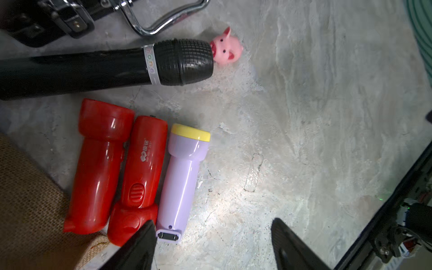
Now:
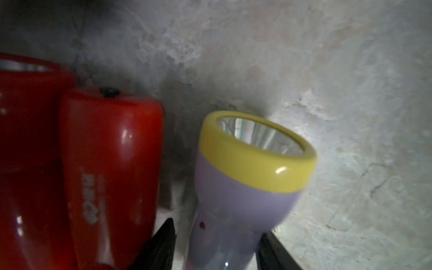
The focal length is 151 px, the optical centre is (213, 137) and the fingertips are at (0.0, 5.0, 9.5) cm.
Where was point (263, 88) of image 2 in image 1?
[205, 121]
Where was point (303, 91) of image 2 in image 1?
[220, 122]
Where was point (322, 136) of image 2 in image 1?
[231, 141]
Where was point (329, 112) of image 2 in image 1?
[231, 130]
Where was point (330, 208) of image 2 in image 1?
[243, 178]
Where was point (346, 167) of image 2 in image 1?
[244, 155]
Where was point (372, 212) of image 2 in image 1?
[262, 179]
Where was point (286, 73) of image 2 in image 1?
[213, 116]
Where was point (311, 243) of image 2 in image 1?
[239, 201]
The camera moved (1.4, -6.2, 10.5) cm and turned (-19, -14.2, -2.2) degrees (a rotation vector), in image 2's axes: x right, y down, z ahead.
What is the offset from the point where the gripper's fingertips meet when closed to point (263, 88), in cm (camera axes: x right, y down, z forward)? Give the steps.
Same point in image 1: (205, 121)
Lens distortion: small, but non-square pixels can throw off triangulation
Estimated depth ≈ 8.0 cm
Right of the camera = (x - centre x) × depth / focal length = (263 - 213) × 8.0 / 151 = 2.6 cm
Down from the camera = (y - centre y) × depth / focal length = (88 - 137) × 8.0 / 151 = -2.6 cm
Offset = (right, down, depth) - fingertips = (2.6, -2.6, 8.0) - (0.0, 5.0, 9.5) = (2.6, -7.6, -1.5) cm
Between the fingers? no
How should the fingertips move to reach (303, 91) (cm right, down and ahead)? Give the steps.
Same point in image 1: (220, 122)
Lens distortion: small
Without the rotation = (220, 122) rotated by (19, 14.2, 2.2) degrees = (263, 66)
Parallax in x = 263 - 303 = -40 px
Pixels from centre = 263 - 213 = 50 px
Depth = (focal length × move right - pixels from centre × move ahead) / parallax = (151 × 1.4 - 50 × 10.5) / (-40) = (211.4 - 525) / (-40) = -313.6 / (-40) = 7.8 cm
Right of the camera = (x - centre x) × depth / focal length = (303 - 213) × 7.8 / 151 = 4.6 cm
Down from the camera = (y - centre y) × depth / focal length = (91 - 137) × 7.8 / 151 = -2.4 cm
Offset = (right, down, depth) - fingertips = (4.6, -2.4, 7.8) - (0.0, 5.0, 9.5) = (4.6, -7.4, -1.7) cm
Between the fingers? no
